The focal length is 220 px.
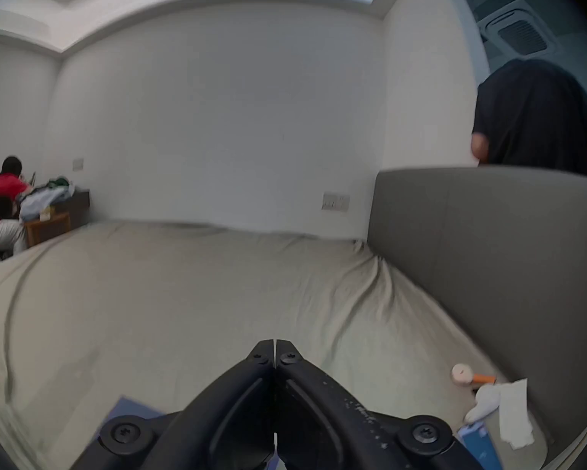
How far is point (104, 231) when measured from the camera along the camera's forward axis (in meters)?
1.006

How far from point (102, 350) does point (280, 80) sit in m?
1.585

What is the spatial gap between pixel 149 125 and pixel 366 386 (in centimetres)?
182.3

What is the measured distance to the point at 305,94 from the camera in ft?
4.041

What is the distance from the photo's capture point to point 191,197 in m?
1.355

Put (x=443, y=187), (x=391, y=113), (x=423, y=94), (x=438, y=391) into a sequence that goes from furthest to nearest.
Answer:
(x=391, y=113), (x=423, y=94), (x=443, y=187), (x=438, y=391)

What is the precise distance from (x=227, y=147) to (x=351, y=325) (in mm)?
1248

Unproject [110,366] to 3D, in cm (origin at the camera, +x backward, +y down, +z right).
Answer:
(-25.6, 24.4, -34.2)

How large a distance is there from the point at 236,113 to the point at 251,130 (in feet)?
0.518

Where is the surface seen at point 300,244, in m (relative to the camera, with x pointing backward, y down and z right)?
(-1.233, 0.054, 0.039)

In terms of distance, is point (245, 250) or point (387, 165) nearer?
point (245, 250)

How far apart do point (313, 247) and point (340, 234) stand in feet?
1.083

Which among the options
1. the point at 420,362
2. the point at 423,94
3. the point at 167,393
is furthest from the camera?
the point at 423,94

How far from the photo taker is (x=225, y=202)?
4.515 ft

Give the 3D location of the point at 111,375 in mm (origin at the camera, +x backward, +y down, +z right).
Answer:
(-239, 250, -325)

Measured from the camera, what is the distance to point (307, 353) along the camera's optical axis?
41.3 cm

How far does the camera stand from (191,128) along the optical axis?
1.244 m

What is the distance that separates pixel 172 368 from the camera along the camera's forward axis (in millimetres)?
306

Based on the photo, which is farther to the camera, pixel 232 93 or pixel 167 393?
pixel 232 93

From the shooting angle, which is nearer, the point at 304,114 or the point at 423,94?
the point at 423,94

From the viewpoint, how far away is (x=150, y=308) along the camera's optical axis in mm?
462

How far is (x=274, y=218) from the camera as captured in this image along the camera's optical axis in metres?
1.415

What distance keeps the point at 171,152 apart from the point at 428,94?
5.164ft
